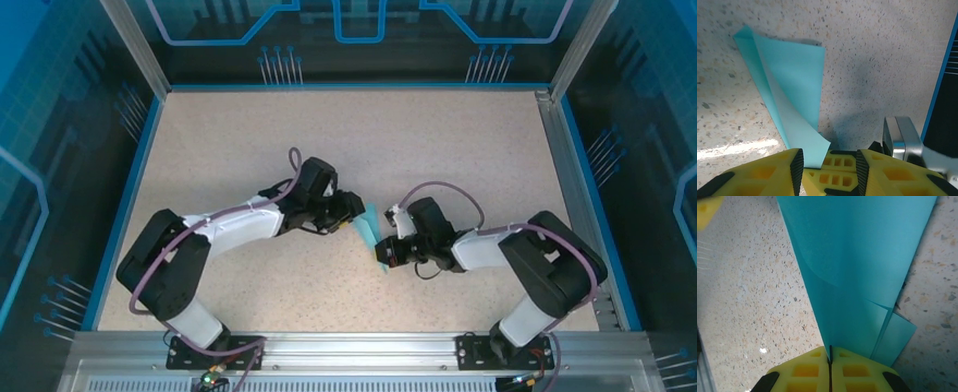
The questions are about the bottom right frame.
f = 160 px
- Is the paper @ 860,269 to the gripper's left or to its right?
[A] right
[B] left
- [A]
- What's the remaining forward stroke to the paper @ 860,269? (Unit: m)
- 0.018 metres
